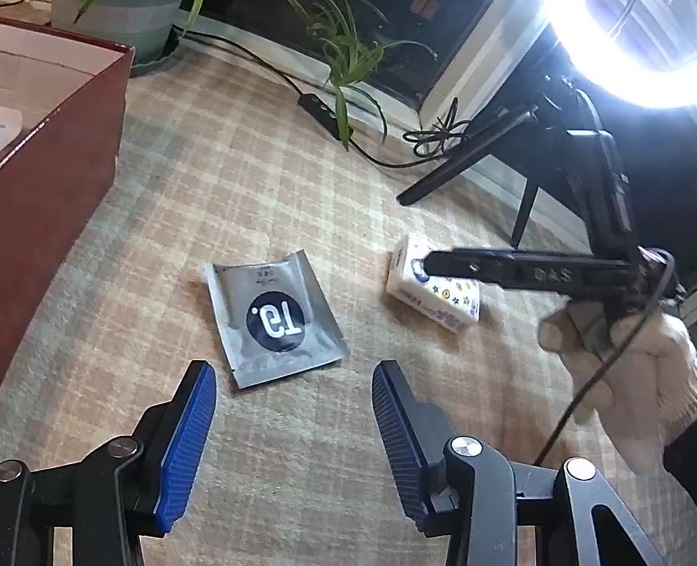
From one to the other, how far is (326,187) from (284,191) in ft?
0.141

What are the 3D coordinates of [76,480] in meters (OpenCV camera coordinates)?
(-0.052, 0.040, 0.059)

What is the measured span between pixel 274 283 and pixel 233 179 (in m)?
0.101

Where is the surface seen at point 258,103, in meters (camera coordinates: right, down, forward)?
(-0.086, -0.178, 0.363)

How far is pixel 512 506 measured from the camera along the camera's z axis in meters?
0.061

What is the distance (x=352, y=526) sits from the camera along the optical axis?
0.188 metres

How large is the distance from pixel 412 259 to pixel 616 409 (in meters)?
0.190

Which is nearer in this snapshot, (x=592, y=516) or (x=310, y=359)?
(x=592, y=516)

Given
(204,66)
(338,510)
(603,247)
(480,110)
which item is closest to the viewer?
(338,510)

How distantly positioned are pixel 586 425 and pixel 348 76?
1.382 feet

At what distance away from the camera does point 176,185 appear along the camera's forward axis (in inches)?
10.04

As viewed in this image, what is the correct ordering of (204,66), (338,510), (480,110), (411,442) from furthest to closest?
(480,110)
(204,66)
(338,510)
(411,442)

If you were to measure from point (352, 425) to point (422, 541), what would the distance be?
0.086 meters

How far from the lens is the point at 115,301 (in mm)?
190

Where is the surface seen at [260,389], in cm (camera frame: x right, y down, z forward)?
(-4.6, 5.8, 20.8)

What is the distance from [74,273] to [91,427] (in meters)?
0.087

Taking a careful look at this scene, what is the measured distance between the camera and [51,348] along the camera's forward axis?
0.157 meters

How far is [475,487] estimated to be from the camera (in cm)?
6.5

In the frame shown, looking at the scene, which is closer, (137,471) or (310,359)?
(137,471)

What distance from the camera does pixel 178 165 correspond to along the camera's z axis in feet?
0.872

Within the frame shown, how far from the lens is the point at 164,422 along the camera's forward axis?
84mm

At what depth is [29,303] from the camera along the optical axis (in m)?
0.150

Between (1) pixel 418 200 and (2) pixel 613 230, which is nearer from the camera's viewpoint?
(2) pixel 613 230
